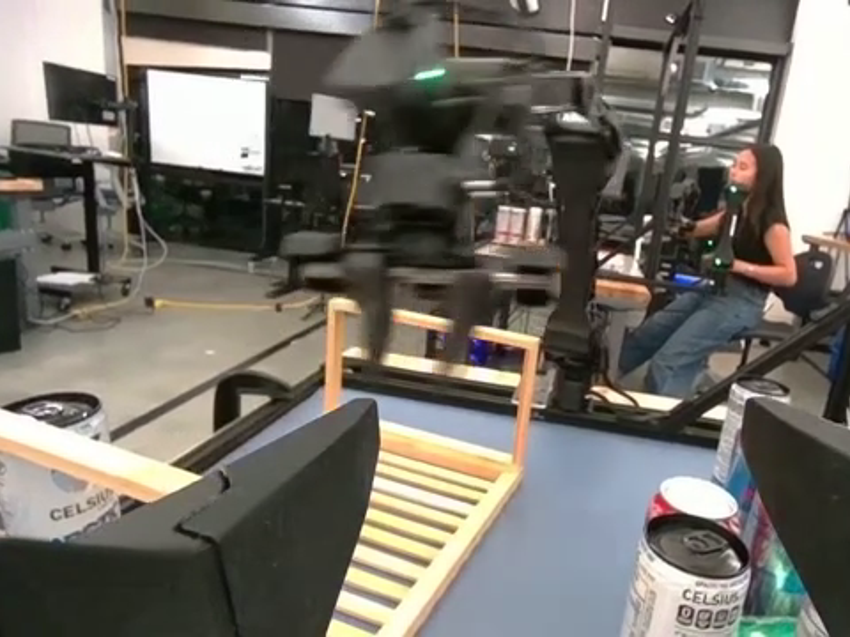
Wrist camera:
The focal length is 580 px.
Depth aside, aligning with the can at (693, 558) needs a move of 8.1 centimetres to the right and 15.2 centimetres down.
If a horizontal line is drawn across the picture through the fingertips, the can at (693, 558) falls below it.
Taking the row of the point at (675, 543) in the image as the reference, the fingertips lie above it.
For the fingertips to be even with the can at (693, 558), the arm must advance 13.1 centimetres.
